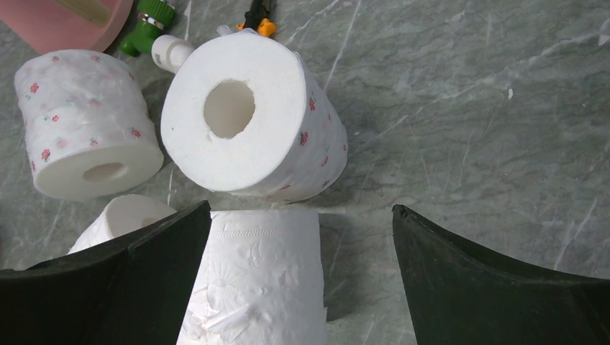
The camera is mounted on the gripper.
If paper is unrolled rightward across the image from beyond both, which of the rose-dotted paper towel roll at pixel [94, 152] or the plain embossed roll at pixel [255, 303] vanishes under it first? the rose-dotted paper towel roll
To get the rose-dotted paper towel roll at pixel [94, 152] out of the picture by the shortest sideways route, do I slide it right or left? left
